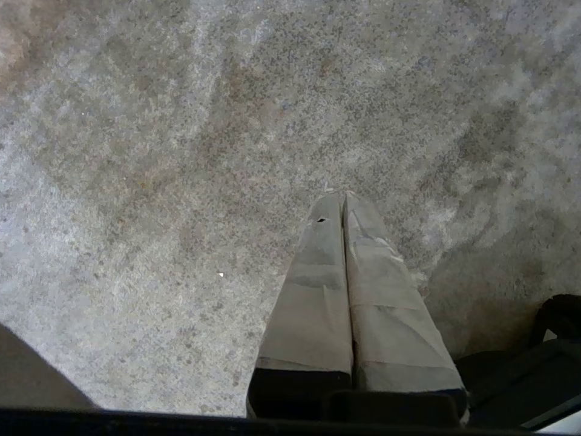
<question>Judging by depth only, is the point at (484, 69) nearer to the viewer than the point at (4, 389)? True or false?</question>
<answer>true</answer>
<question>How far apart, point to point, are the point at (158, 406) and the point at (409, 97)? No need to be exact. Reply in plain English.</question>
<answer>The Euclidean distance from the point at (158, 406) to the point at (409, 97) measures 22 inches.</answer>
<question>The point at (158, 406) vs the point at (523, 180): how much deeper into the scene is the first? No need to be exact. Reply in plain English.</question>
<answer>The point at (158, 406) is farther from the camera than the point at (523, 180) by 3 inches.</answer>
<question>need distance the point at (4, 389) to the point at (261, 297)
No need to be exact. Reply in plain English.</question>
<answer>The straight-line distance between the point at (4, 389) and the point at (261, 297) is 16 inches.</answer>
<question>Looking at this photo, what's the depth of the point at (261, 297)? No need to be exact. Reply in plain English.</question>
<answer>The camera is separated from the point at (261, 297) by 21 inches.</answer>
<question>Distance, the point at (251, 178) to the point at (523, 180)? No need to be exact. Reply in plain English.</question>
<answer>The segment joining the point at (251, 178) and the point at (523, 180) has a length of 14 inches.</answer>
<question>Report the depth value at the point at (409, 97). No need to be exact. Reply in plain English.</question>
<answer>The picture puts the point at (409, 97) at a depth of 19 inches.</answer>
